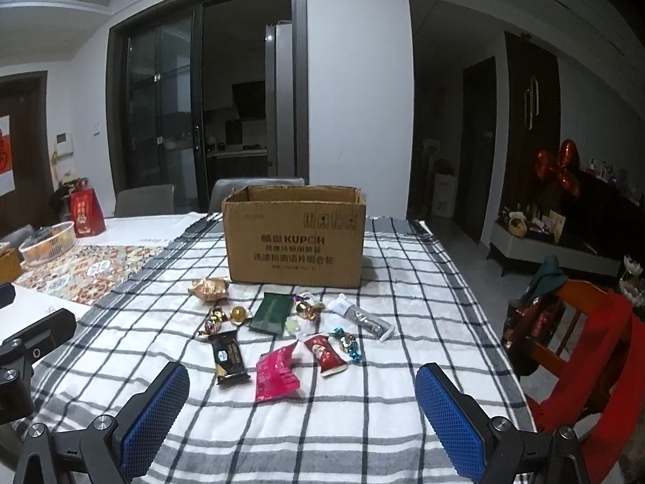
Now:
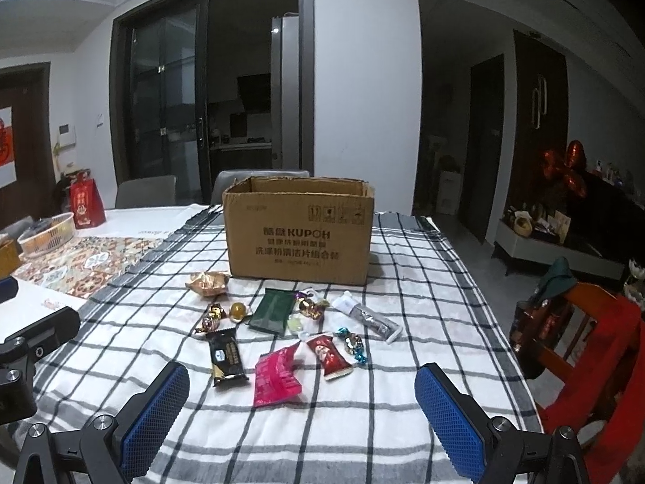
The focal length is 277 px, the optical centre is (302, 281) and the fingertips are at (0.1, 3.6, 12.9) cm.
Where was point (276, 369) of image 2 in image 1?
[275, 367]
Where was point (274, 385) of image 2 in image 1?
[274, 381]
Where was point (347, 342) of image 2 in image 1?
[342, 341]
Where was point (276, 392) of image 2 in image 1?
[276, 388]
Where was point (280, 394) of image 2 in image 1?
[280, 390]
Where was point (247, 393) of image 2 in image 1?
[249, 390]
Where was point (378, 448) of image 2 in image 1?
[373, 438]
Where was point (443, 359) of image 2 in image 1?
[434, 355]
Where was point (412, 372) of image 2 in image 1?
[404, 368]
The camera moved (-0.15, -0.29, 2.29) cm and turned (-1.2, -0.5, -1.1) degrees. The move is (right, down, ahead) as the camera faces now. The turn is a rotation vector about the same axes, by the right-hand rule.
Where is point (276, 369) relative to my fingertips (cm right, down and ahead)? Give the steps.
Same point in image 1: (275, 367)
Lens distortion: small
With the camera's turn undone = (275, 367) rotated by (1.2, 0.5, 1.1) degrees = (276, 360)
Disparity in y = 360 − 369 = -9 px, too small to triangulate
Depth ≈ 26.9 cm
Right of the camera ≈ -2.6 cm
Down from the camera ≈ 8.8 cm
From the fingertips = (right, down, depth) − fingertips = (-2.6, 8.8, 26.9) − (0.1, 3.6, 12.9) = (-2.7, 5.2, 14.0) cm
Would the fingertips close on that exact spot? no
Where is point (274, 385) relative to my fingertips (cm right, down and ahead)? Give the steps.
Same point in image 1: (274, 381)
Lens distortion: small
With the camera's turn undone = (274, 381) rotated by (1.2, 0.5, 1.1) degrees = (275, 374)
Disparity in y = 374 − 385 = -11 px
Pixels from centre = 374 − 281 = 93 px
Depth = (focal length × move down − pixels from centre × move ahead) ÷ disparity = (277 × (-0.29) − 93 × 2.29) ÷ (-11) = (-80.33 − 212.97) ÷ (-11) = -293.3 ÷ (-11) = 26.7 cm
Right of the camera ≈ -2.8 cm
Down from the camera ≈ 10.5 cm
From the fingertips = (right, down, depth) − fingertips = (-2.8, 10.5, 26.7) − (0.1, 3.6, 12.9) = (-2.9, 6.9, 13.8) cm
Would the fingertips close on that exact spot? no
